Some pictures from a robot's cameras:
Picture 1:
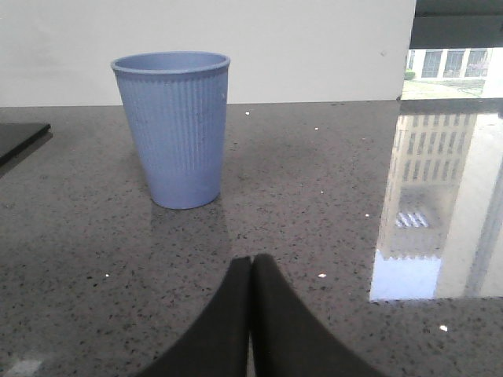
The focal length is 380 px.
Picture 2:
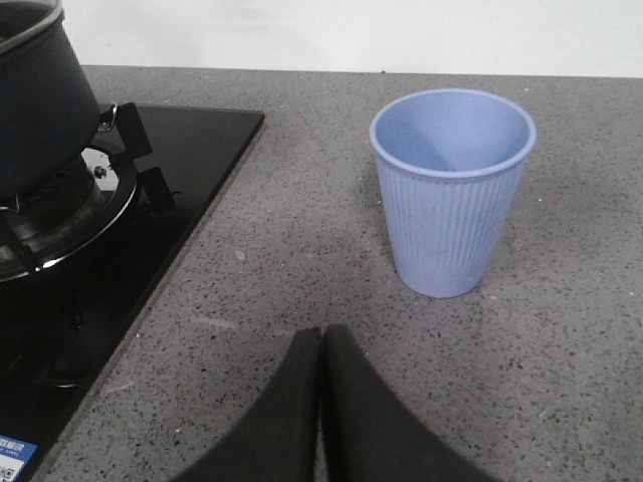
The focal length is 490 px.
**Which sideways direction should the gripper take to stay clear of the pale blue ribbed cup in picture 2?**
left

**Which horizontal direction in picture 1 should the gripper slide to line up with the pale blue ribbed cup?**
left

